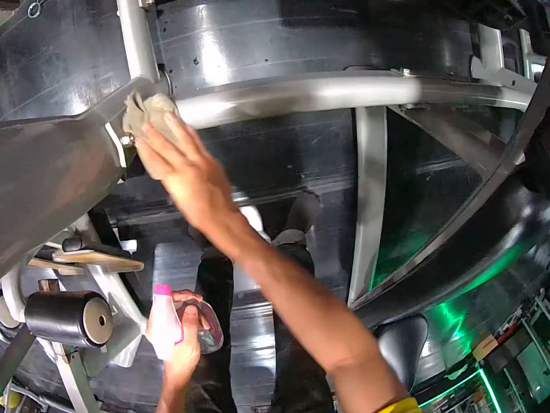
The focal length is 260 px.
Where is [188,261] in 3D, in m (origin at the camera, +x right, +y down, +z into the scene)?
(-0.334, 0.217, 0.953)

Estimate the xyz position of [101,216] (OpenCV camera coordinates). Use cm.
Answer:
(-59.2, 4.1, 74.4)

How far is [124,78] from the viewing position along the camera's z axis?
579mm

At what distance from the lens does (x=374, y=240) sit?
866 millimetres

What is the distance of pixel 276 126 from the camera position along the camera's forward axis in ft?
2.341

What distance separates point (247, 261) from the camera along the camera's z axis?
0.990 feet

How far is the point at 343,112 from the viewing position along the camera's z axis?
0.721 meters

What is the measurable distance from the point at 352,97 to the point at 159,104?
27.5cm

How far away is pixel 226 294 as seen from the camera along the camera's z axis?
70.5 centimetres

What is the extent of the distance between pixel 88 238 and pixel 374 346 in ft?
2.857

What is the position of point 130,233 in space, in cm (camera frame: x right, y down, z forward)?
(-51.1, 10.2, 81.2)

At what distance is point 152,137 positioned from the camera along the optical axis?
0.298 metres

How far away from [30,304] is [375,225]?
3.373 feet

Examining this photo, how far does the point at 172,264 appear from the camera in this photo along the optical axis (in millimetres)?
940

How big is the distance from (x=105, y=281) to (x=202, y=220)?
0.813 m

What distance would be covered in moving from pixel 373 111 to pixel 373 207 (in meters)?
0.309

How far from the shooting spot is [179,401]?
0.264 metres
